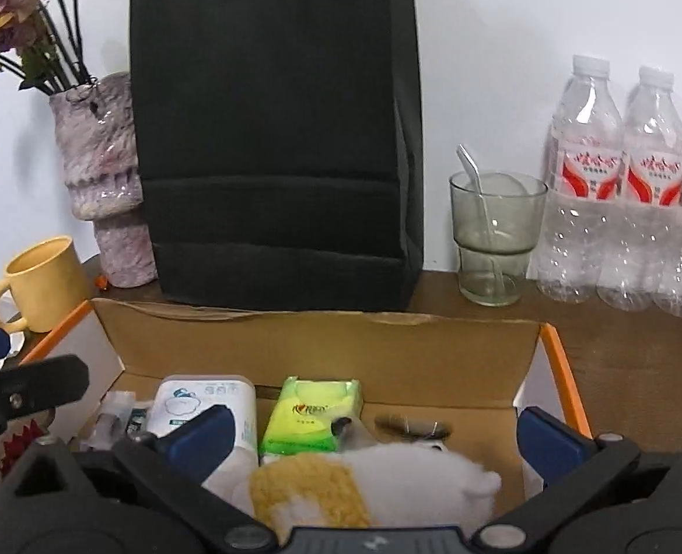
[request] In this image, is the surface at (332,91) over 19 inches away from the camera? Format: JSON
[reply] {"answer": false}
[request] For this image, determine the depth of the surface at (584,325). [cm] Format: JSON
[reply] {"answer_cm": 33.7}
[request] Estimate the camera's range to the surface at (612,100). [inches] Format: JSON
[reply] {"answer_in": 11.3}
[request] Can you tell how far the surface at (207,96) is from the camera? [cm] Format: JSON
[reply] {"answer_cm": 32.6}
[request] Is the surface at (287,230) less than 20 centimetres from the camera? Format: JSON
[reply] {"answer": false}
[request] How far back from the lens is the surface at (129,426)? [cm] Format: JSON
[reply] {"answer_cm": 23.3}
